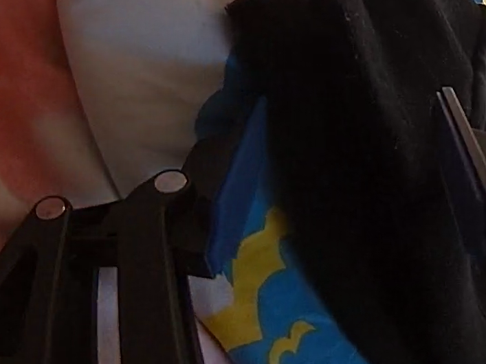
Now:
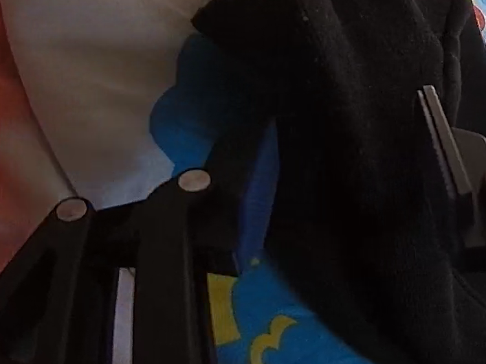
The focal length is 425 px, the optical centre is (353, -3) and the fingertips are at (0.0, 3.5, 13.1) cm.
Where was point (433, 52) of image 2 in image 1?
[463, 69]
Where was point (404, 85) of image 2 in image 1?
[433, 92]
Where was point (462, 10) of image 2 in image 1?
out of view
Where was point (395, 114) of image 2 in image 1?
[423, 122]
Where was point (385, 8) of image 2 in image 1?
[419, 24]
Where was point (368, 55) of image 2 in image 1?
[400, 65]
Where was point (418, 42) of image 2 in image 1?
[450, 58]
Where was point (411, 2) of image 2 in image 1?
[443, 20]
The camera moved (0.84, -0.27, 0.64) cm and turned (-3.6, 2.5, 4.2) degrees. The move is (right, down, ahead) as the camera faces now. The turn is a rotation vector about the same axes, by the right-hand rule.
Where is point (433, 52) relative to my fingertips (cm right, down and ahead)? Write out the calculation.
Same point in image 1: (463, 69)
Lens distortion: too large to triangulate
Depth: about 16.6 cm
Right of the camera = (x - centre x) * depth / focal length = (433 - 353) * 16.6 / 425 = 3.1 cm
Down from the camera = (y - centre y) * depth / focal length = (52 - (-3)) * 16.6 / 425 = 2.1 cm
From the fingertips = (right, down, depth) - fingertips = (3.1, 2.1, 16.6) - (0.0, 3.5, 13.1) = (3.1, -1.4, 3.5) cm
Would the fingertips close on that exact spot? no
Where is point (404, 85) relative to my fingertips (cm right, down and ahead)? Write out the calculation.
Same point in image 1: (433, 92)
Lens distortion: too large to triangulate
Depth: about 14.9 cm
Right of the camera = (x - centre x) * depth / focal length = (404 - 353) * 14.9 / 425 = 1.8 cm
Down from the camera = (y - centre y) * depth / focal length = (85 - (-3)) * 14.9 / 425 = 3.1 cm
From the fingertips = (right, down, depth) - fingertips = (1.8, 3.1, 14.9) - (0.0, 3.5, 13.1) = (1.8, -0.4, 1.8) cm
Would the fingertips close on that exact spot? no
